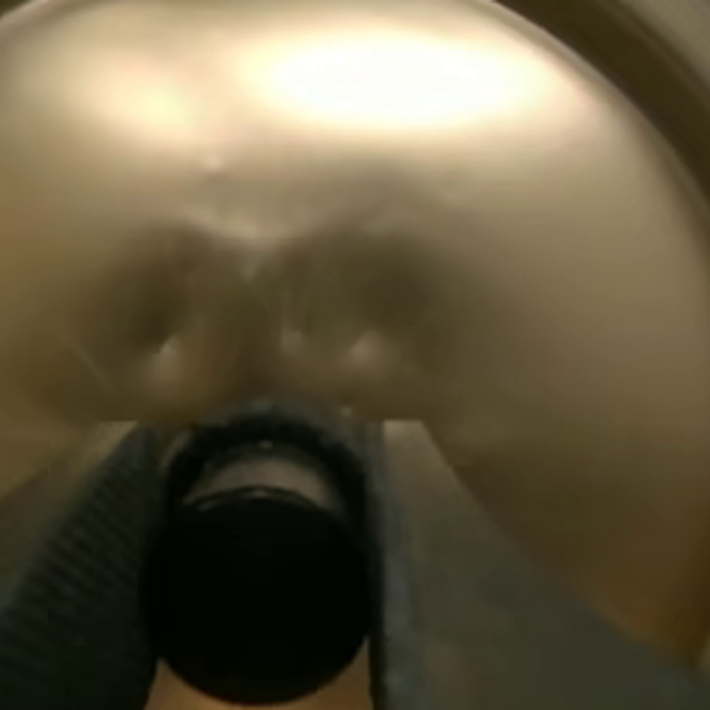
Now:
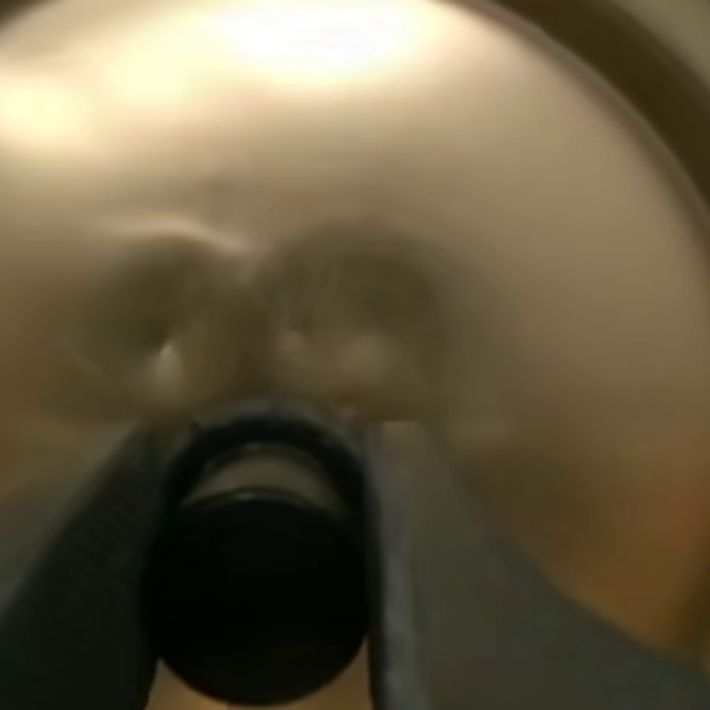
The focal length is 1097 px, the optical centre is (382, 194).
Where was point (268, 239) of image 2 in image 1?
moved
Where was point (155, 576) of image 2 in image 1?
on the gripper
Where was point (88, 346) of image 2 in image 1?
moved
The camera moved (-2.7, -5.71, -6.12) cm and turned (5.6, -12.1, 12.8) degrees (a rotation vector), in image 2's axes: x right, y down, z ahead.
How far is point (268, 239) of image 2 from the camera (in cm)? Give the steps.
Match in image 1: it moved, so can't triangulate
Depth ≈ 15.0 cm
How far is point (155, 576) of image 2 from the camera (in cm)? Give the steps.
Match in image 1: it moves with the camera, so can't triangulate
Depth ≈ 11.6 cm
